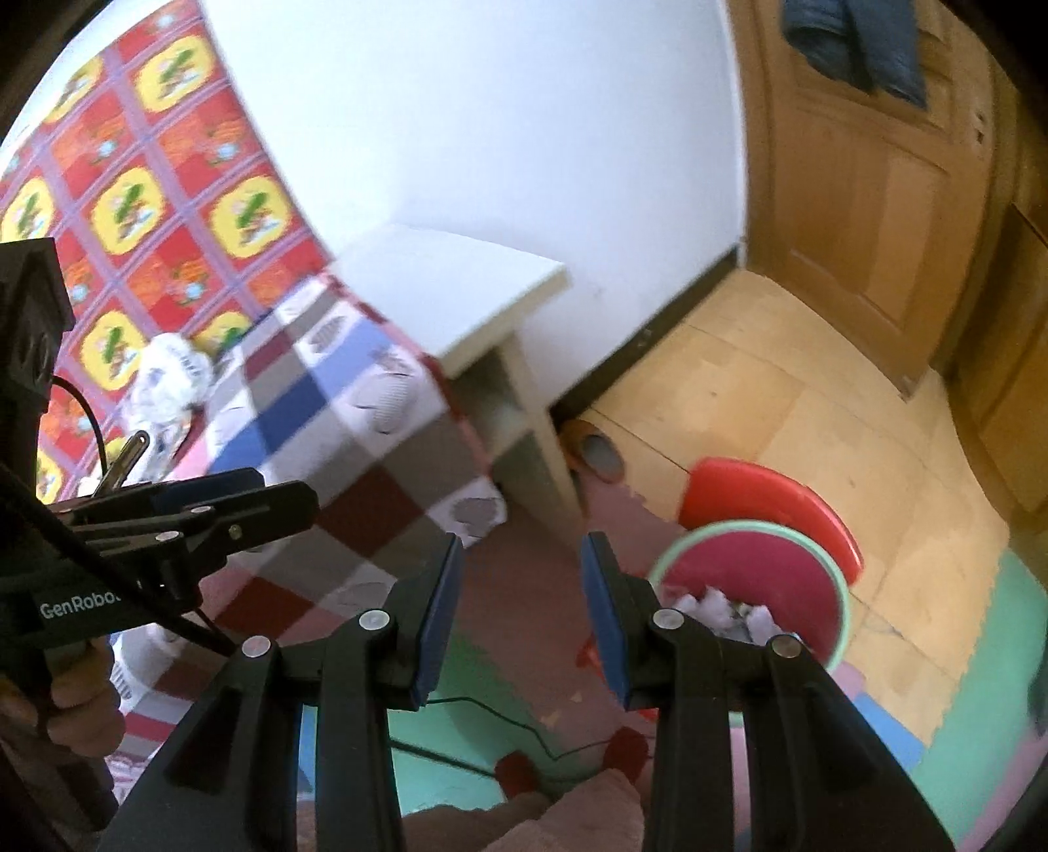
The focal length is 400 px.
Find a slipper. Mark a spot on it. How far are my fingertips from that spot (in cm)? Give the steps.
Where the fingertips would meet: pixel (529, 551), depth ≈ 12.9 cm
Slipper: pixel (587, 447), depth ≈ 104.5 cm
Forward = object depth - fingertip depth = 104.5 - 12.9 = 91.6 cm
Right of the fingertips ≈ 16.1 cm
Down from the fingertips ≈ -1.5 cm
Total distance = √(forward² + right² + down²) = √(91.6² + 16.1² + (-1.5)²) = 93.0 cm
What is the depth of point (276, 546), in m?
0.26
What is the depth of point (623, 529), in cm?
94.2
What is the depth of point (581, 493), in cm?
99.5
